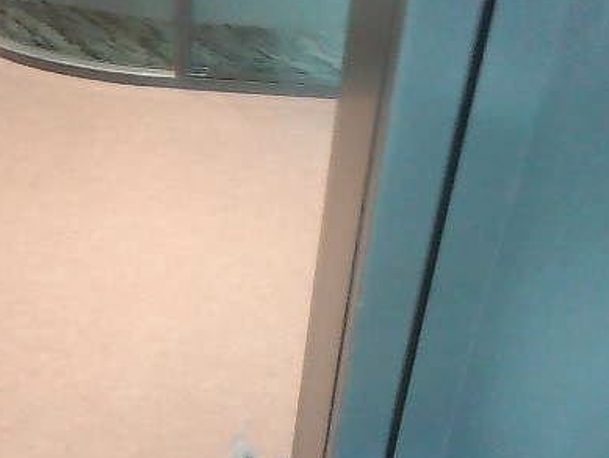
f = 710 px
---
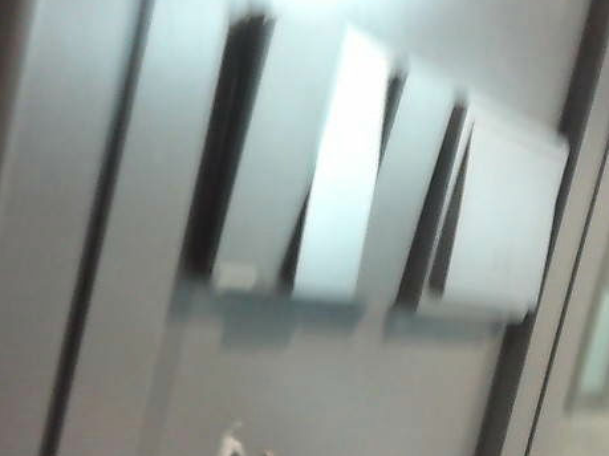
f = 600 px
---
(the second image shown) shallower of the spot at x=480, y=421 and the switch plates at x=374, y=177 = The switch plates at x=374, y=177.
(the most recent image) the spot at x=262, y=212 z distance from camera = 0.2 m.
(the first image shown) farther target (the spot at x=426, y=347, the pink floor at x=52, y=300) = The pink floor at x=52, y=300.
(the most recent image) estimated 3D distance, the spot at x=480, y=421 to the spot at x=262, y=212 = 0.2 m.
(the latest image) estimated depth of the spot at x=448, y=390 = 0.3 m.
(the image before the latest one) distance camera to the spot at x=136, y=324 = 1.5 m.
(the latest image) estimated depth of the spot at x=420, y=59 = 0.2 m.
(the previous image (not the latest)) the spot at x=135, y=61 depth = 2.6 m.
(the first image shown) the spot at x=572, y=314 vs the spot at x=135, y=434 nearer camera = The spot at x=572, y=314.
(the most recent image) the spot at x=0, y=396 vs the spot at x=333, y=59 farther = The spot at x=333, y=59.
